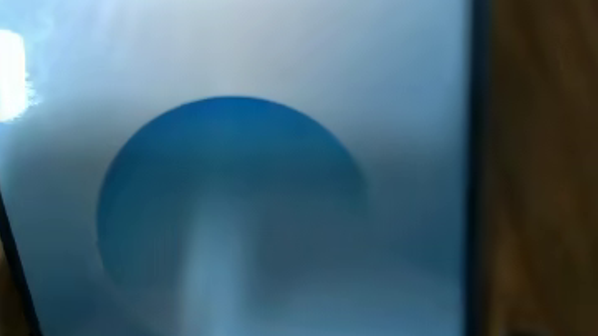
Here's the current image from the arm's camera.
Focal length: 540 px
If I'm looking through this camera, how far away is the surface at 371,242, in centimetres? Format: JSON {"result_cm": 9.2}
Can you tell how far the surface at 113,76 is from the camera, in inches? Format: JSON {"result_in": 3.1}
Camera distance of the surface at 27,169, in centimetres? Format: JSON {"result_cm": 8.2}
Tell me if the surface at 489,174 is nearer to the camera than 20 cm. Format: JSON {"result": true}
